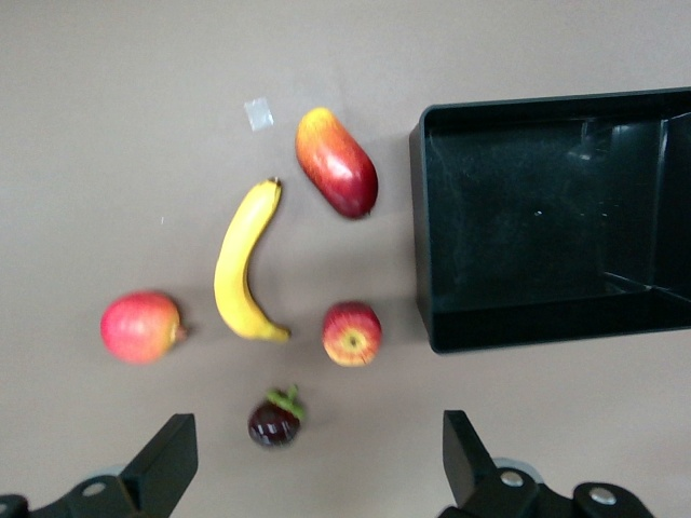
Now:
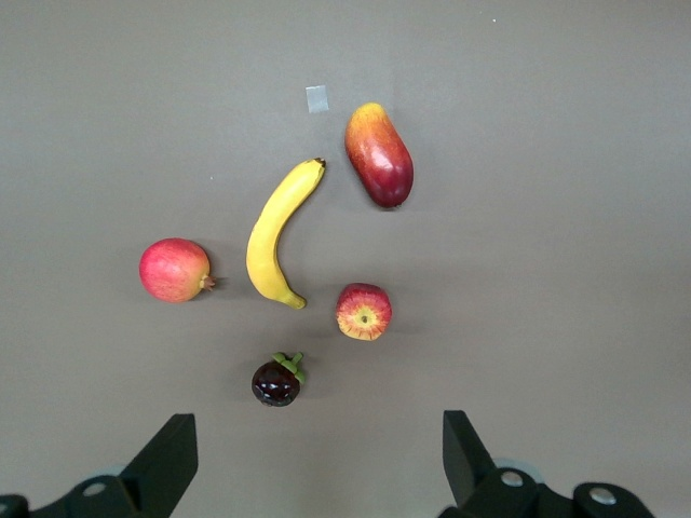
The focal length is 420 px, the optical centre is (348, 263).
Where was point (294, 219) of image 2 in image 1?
[259, 247]
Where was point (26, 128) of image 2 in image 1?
out of view
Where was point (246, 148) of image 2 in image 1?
[193, 180]
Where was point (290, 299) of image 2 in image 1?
[272, 332]
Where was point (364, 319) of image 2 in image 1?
[353, 343]
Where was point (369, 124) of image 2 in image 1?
[318, 133]
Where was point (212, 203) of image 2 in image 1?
[168, 246]
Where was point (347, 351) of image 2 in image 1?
[342, 374]
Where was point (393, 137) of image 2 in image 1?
[347, 142]
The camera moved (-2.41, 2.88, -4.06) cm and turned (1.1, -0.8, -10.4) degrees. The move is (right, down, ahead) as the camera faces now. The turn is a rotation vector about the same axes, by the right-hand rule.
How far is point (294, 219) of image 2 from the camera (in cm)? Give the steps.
In image 1: (259, 247)
Lens distortion: small
Without the rotation = (259, 247) rotated by (-1.1, 0.8, 10.4) degrees = (269, 240)
Shift in x = 269 − 294 = -25 px
Pixels from centre = 269 − 348 = -79 px
Depth = (focal length × move right − pixels from centre × move ahead) / shift = (420 × (-2.41) − (-79) × (-4.06)) / (-25) = (-1012.2 − 320.74) / (-25) = -1332.94 / (-25) = 53.3 cm
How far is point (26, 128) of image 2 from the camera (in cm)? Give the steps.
In image 1: out of view, so can't triangulate
Depth ≈ 50.2 cm
